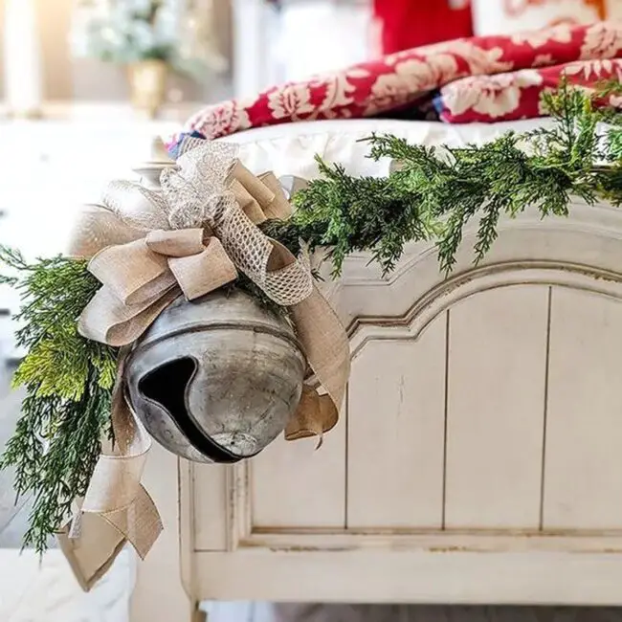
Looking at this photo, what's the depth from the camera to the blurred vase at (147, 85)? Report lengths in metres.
around 4.076 metres
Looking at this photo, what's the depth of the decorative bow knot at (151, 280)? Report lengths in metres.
around 1.620 metres
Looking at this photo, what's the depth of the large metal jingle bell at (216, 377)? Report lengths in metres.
around 1.580 metres
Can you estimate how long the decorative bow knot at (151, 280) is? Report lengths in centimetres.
around 57.9 centimetres
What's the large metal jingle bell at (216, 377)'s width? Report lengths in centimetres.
around 21.1 centimetres
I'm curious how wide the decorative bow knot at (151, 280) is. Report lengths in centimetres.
around 37.6 centimetres
